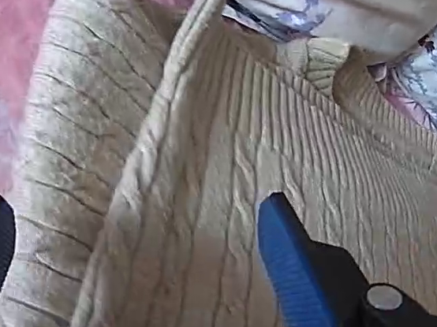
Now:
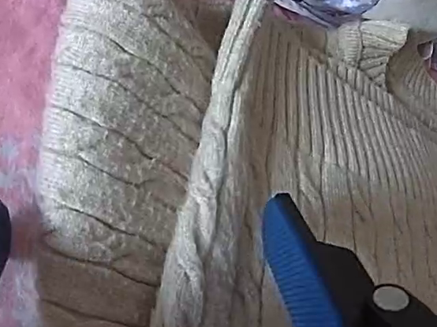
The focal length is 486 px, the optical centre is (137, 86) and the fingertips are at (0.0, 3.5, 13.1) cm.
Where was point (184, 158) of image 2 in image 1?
[136, 122]
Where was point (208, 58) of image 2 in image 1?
[163, 49]
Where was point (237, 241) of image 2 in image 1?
[173, 186]
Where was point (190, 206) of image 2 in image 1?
[136, 154]
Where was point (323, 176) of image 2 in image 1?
[258, 154]
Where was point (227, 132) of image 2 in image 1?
[171, 103]
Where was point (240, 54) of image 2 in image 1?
[188, 47]
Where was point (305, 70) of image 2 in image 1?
[250, 70]
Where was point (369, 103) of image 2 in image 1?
[312, 107]
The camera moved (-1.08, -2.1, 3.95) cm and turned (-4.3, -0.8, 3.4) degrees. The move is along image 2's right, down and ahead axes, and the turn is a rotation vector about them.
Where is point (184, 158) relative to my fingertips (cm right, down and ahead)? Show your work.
Match in image 1: (136, 122)
Lens distortion: small
Corrected for the turn = (136, 122) rotated by (4.3, 0.8, -3.4) degrees = (144, 85)
Parallax in y = 85 - 158 = -73 px
Pixels from centre = 85 - 86 = -1 px
Depth = (focal length * move down - pixels from centre * move ahead) / parallax = (486 * (-2.1) - (-1) * 3.95) / (-73) = (-1020.6 - (-3.95)) / (-73) = -1016.65 / (-73) = 13.9 cm
Right of the camera = (x - centre x) * depth / focal length = (184 - 137) * 13.9 / 486 = 1.3 cm
Down from the camera = (y - centre y) * depth / focal length = (158 - 86) * 13.9 / 486 = 2.1 cm
Offset = (right, down, depth) - fingertips = (1.3, 2.1, 13.9) - (0.0, 3.5, 13.1) = (1.3, -1.4, 0.8) cm
Would closing now pinch that exact spot? maybe
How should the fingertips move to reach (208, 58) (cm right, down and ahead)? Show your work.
Match in image 1: (163, 49)
Lens distortion: small
Corrected for the turn = (163, 49) rotated by (4.3, 0.8, -3.4) degrees = (167, 10)
Parallax in y = 10 - 58 = -48 px
Pixels from centre = 10 - 86 = -76 px
Depth = (focal length * move down - pixels from centre * move ahead) / parallax = (486 * (-2.1) - (-76) * 3.95) / (-48) = (-1020.6 - (-300.2)) / (-48) = -720.4 / (-48) = 15.0 cm
Right of the camera = (x - centre x) * depth / focal length = (208 - 137) * 15.0 / 486 = 2.2 cm
Down from the camera = (y - centre y) * depth / focal length = (58 - 86) * 15.0 / 486 = -0.9 cm
Offset = (right, down, depth) - fingertips = (2.2, -0.9, 15.0) - (0.0, 3.5, 13.1) = (2.2, -4.4, 1.9) cm
Would closing now pinch that exact spot? no
